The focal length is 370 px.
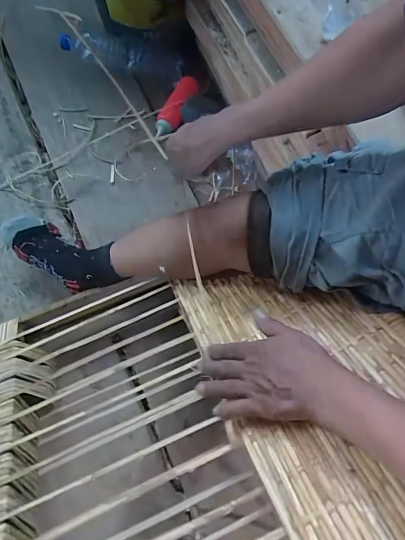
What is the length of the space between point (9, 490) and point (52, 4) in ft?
3.483

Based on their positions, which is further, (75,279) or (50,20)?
(50,20)

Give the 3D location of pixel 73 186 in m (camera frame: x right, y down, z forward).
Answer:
(-0.282, -0.182, 0.814)

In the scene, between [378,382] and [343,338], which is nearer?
[378,382]

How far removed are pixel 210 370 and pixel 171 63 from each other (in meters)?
0.725

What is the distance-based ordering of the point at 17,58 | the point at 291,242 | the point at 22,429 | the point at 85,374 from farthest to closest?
the point at 17,58, the point at 85,374, the point at 22,429, the point at 291,242

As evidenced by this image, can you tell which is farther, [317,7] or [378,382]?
[317,7]

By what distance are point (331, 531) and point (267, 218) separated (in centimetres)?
31.5

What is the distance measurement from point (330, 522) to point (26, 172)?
832mm

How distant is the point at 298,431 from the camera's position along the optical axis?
39.1cm

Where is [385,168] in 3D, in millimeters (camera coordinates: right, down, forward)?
(195, -108, 397)

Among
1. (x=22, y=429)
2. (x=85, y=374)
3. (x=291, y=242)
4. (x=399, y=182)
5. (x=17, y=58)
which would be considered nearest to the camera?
(x=399, y=182)

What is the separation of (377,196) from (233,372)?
243 millimetres

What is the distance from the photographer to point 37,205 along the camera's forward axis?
2.653 feet

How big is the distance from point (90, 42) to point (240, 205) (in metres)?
0.624

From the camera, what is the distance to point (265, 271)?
19.07 inches

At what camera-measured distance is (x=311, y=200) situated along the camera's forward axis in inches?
16.63

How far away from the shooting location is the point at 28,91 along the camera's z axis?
2.920 feet

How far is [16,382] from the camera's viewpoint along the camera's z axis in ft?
1.872

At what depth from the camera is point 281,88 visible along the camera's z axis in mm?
368

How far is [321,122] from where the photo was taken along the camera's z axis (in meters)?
0.391

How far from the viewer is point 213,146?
1.407 feet

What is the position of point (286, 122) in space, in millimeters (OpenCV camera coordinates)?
(90, -159, 401)
